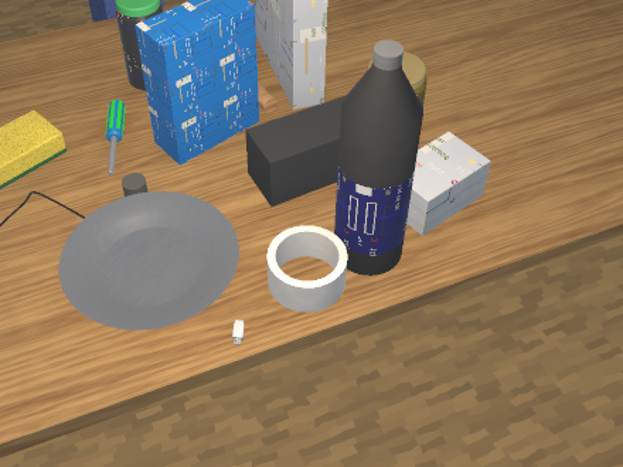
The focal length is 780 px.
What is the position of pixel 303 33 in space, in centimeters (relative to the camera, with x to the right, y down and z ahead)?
(-1.1, -28.3, 108.4)

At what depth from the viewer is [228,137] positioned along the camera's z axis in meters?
1.137

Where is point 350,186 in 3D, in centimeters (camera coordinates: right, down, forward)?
(4.3, -5.4, 87.4)

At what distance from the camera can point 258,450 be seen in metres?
1.752

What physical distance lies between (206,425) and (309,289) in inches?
38.83

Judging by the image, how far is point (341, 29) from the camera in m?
1.329

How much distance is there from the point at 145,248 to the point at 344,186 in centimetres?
28.3

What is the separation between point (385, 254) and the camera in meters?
0.950

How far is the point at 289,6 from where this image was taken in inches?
41.86

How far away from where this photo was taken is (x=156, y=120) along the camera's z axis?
3.551ft

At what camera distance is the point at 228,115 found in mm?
1107

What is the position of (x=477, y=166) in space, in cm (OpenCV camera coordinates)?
(21.6, -8.8, 101.3)

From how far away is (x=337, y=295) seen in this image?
0.942m

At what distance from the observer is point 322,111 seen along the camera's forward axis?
1056 millimetres
